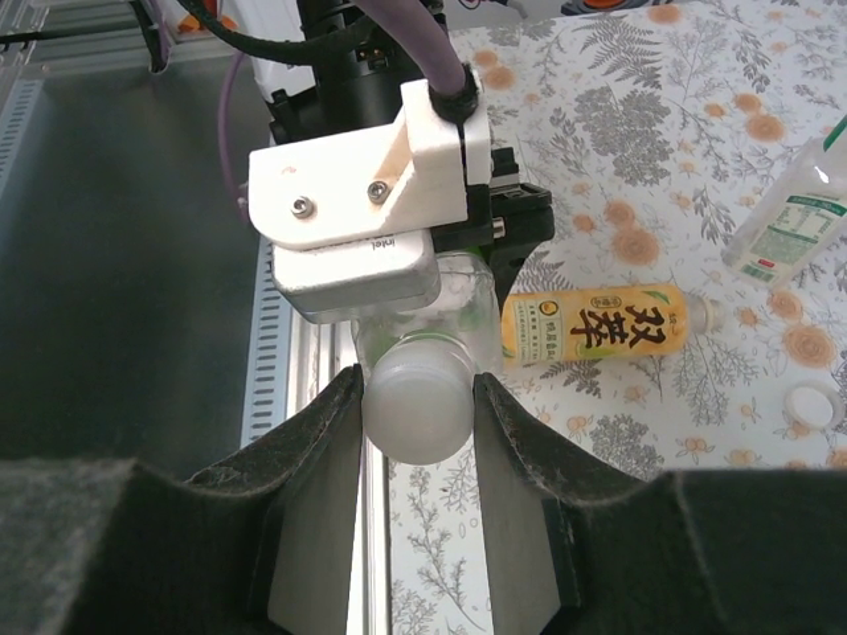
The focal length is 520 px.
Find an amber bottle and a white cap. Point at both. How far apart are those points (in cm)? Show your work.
Amber bottle: pixel (598, 324), depth: about 42.3 cm
White cap: pixel (810, 406), depth: about 43.4 cm
Offset across the image: about 19.6 cm
Depth offset = 43.4 - 42.3 = 1.1 cm
Total distance = sqrt(offset across the image^2 + depth offset^2) = sqrt(19.6^2 + 1.1^2) = 19.6 cm
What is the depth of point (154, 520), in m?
0.040
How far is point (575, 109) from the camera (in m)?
0.609
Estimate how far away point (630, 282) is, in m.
0.502
